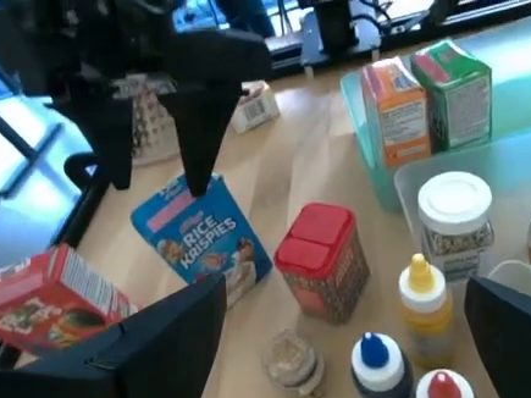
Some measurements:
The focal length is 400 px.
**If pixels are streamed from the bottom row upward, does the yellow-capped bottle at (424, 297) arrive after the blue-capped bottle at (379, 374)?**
yes

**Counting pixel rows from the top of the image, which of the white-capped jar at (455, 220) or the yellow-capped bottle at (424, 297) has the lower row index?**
the white-capped jar

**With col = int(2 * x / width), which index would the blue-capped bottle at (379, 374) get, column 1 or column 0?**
column 1

